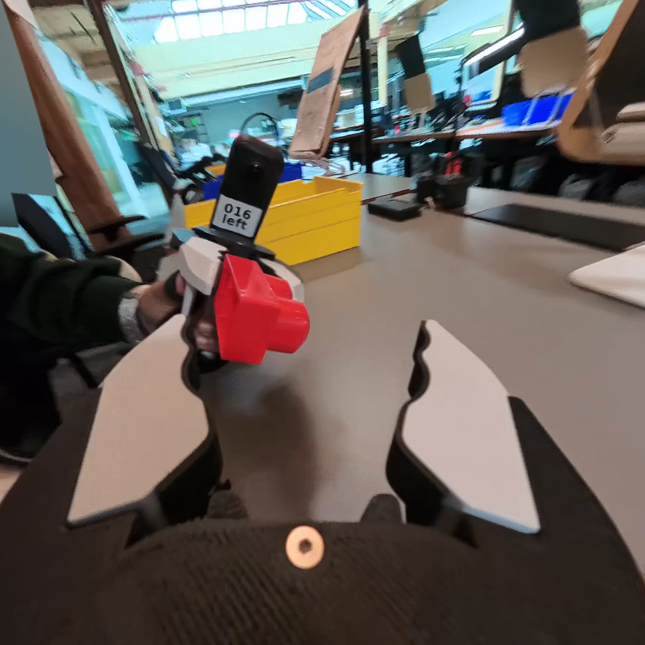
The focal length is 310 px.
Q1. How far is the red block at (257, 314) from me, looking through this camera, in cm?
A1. 12.9 cm.

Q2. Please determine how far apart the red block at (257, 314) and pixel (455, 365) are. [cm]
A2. 7.6 cm.

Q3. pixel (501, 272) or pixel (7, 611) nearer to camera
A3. Pixel (7, 611).

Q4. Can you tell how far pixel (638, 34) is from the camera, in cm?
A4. 28.2 cm.

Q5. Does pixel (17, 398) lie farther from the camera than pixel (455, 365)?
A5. Yes.

